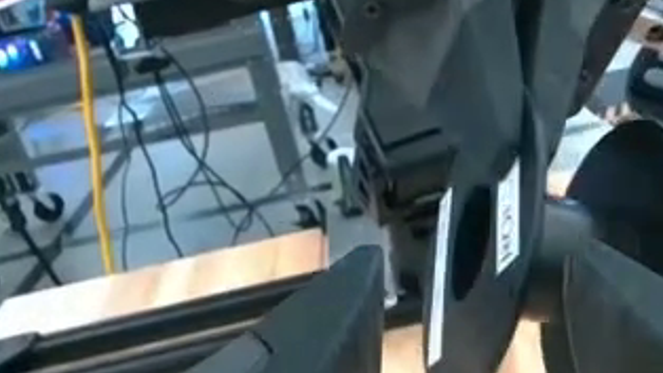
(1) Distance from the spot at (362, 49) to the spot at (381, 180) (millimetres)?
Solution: About 274 millimetres apart.
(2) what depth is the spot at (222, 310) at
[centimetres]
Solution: 55 centimetres from the camera.
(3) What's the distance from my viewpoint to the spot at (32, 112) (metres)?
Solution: The depth is 2.08 metres.
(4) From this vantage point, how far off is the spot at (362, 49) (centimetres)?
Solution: About 19 centimetres.
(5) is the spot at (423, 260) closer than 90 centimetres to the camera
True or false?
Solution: true
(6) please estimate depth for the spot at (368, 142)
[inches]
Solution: I'd say 18 inches.
